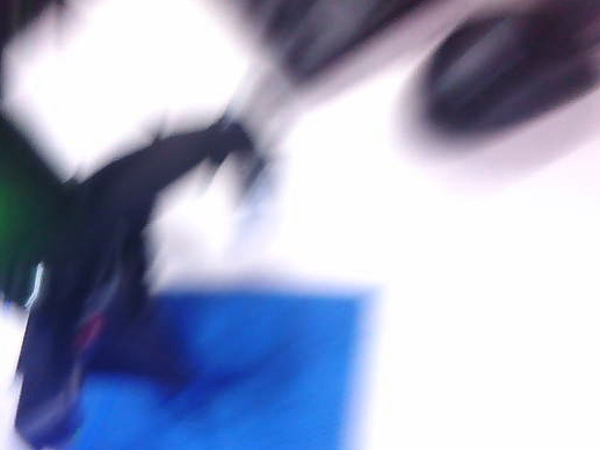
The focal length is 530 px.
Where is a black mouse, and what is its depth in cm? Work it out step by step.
Position in the image: (510, 66)
Edges: (507, 13), (542, 113)
Size in the image = sqrt((542 - 507)^2 + (113 - 13)^2) = 106 px
Physical size: about 5.1 cm
Depth = focal length * physical size / size in the image = 530 * 5.1 / 106 = 25.5 cm
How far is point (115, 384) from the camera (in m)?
0.269
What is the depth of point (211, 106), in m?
0.309
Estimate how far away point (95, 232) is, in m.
0.190
